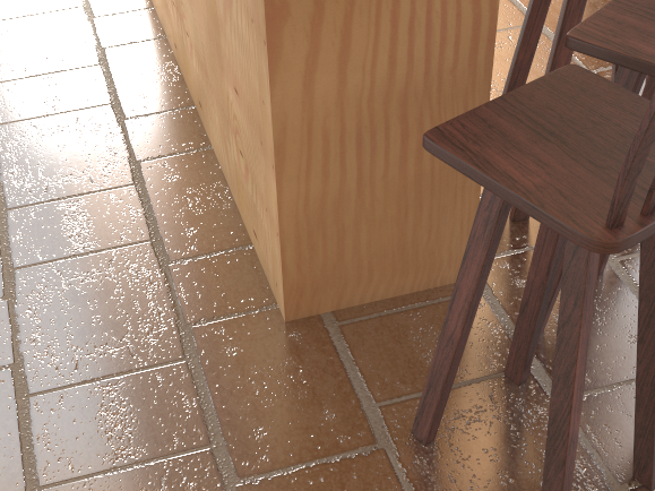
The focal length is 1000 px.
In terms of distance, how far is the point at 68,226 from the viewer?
302 cm

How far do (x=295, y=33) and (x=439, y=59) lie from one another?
1.18 feet

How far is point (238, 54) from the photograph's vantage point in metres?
2.51

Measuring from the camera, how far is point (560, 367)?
1.87 m

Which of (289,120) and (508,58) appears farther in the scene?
(508,58)

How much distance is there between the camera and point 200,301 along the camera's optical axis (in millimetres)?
2747

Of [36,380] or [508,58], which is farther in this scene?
[508,58]

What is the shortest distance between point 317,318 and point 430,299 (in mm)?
314

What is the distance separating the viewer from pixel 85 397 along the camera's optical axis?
8.13 ft

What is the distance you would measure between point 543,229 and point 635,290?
2.49 ft

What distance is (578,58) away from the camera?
3.72 m

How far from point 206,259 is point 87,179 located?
59cm

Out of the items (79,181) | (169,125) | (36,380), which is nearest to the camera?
(36,380)

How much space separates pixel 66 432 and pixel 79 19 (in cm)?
221

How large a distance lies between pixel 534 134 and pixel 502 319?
0.96m

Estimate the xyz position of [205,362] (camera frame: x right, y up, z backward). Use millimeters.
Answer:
(-315, -302, -2565)

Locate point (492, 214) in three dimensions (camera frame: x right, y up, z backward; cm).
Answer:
(30, 6, -187)

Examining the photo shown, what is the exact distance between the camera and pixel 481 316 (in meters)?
2.68

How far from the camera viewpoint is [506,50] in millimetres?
3778

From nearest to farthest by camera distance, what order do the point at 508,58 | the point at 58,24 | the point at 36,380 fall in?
the point at 36,380, the point at 508,58, the point at 58,24

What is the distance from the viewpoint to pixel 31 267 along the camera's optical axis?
9.43 feet

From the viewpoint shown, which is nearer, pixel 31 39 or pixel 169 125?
pixel 169 125

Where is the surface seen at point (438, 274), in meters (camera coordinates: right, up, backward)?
(0.30, -0.08, -2.74)
